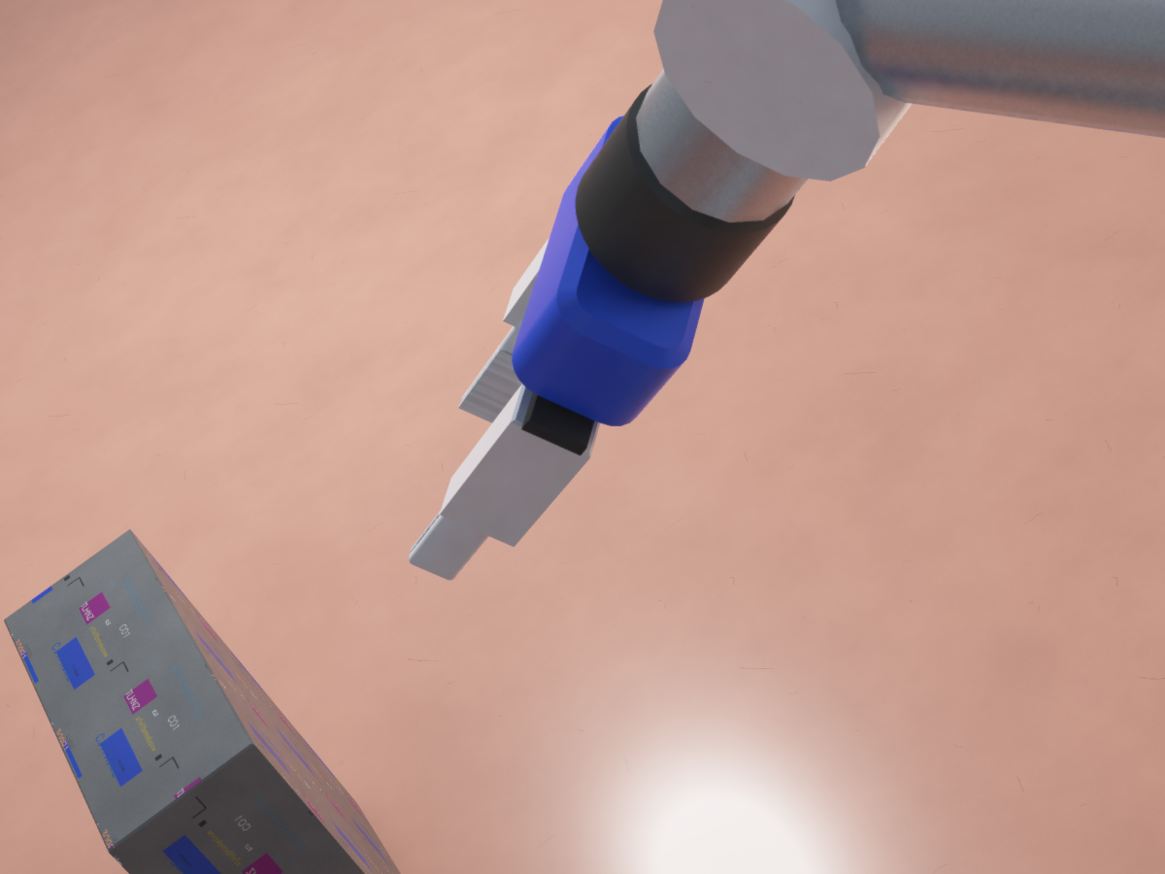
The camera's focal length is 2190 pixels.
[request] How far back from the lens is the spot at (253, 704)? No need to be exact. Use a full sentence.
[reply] From where the picture was taken, the spot at (253, 704) is about 35 inches away.
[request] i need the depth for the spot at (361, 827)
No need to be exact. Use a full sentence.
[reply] The spot at (361, 827) appears at a camera distance of 38 inches.
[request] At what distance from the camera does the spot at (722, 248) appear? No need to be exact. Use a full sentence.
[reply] The scene depth at the spot at (722, 248) is 24 inches.
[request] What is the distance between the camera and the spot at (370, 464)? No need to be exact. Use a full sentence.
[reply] The depth of the spot at (370, 464) is 48 inches.
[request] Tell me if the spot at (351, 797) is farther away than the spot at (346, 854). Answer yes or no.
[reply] yes
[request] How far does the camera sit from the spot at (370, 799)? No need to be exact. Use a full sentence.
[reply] From the look of it, the spot at (370, 799) is 41 inches from the camera.
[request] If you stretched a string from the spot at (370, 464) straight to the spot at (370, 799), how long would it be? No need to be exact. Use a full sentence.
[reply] The distance from the spot at (370, 464) to the spot at (370, 799) is 9 inches.
